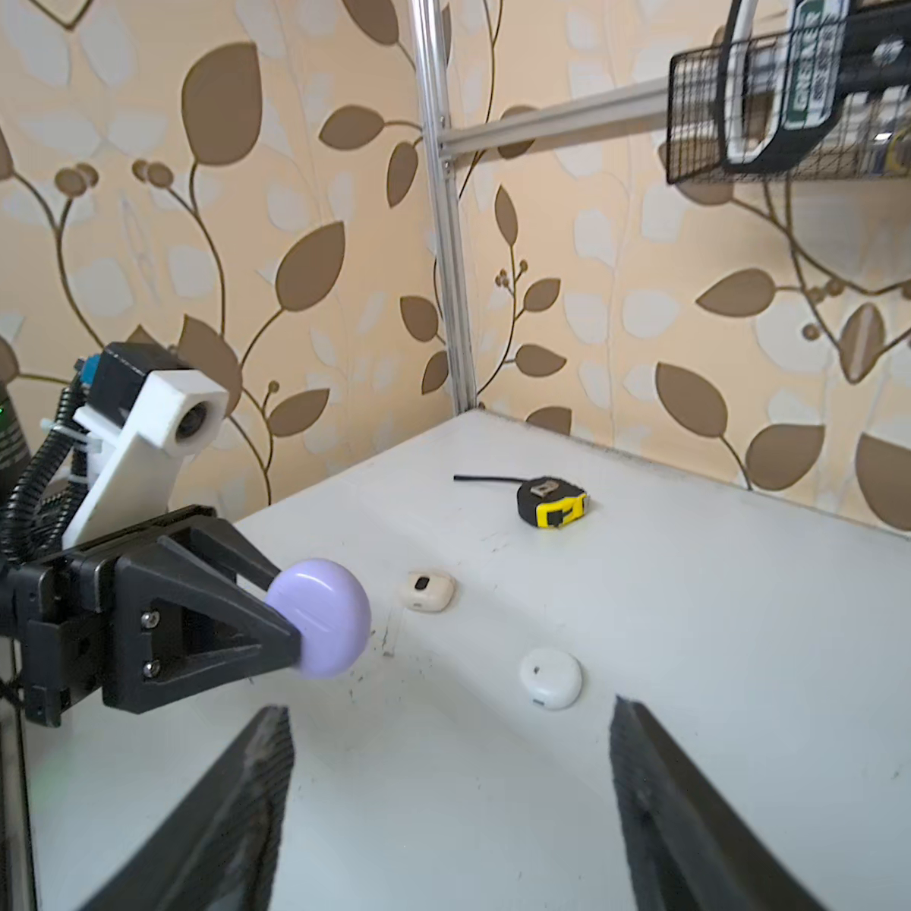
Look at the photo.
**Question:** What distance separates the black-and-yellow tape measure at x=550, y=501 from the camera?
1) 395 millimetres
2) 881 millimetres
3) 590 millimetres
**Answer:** 3

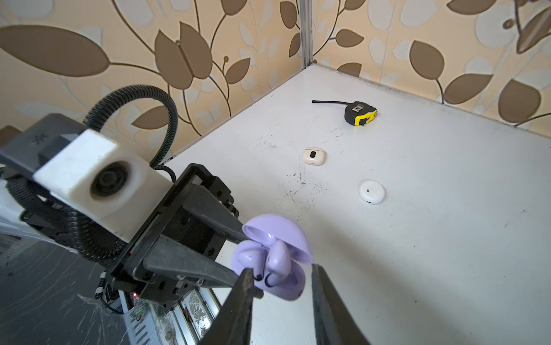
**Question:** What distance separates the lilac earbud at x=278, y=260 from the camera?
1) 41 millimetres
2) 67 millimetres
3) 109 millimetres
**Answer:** 3

